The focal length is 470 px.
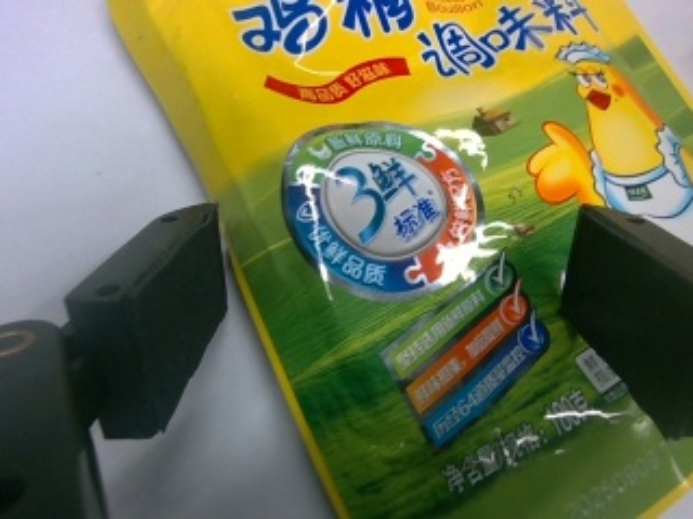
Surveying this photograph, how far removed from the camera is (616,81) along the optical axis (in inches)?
4.96

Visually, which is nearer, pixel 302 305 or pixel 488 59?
pixel 302 305

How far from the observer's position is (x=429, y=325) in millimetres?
88

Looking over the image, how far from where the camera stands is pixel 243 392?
0.314 ft

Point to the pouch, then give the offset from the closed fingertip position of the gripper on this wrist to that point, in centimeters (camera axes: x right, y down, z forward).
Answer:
[416, 217], offset (0.5, -0.4, -1.2)

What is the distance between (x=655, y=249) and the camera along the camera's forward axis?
0.068 metres

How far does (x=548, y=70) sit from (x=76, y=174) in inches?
4.69

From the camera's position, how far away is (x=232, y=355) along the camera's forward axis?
98mm

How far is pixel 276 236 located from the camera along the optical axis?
0.093 meters

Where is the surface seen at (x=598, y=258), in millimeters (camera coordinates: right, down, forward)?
(43, 0, 78)

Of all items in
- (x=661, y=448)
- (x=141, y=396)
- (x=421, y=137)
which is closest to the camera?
(x=141, y=396)

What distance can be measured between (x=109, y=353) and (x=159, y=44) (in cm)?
7.7

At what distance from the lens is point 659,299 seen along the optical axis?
0.066 meters

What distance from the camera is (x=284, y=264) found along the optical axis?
9.2 centimetres

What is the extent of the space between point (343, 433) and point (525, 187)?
0.213 feet

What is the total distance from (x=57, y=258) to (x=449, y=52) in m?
0.104

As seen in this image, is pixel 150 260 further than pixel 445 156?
No

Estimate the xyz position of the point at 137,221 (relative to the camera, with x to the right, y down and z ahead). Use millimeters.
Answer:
(-45, -8, 102)
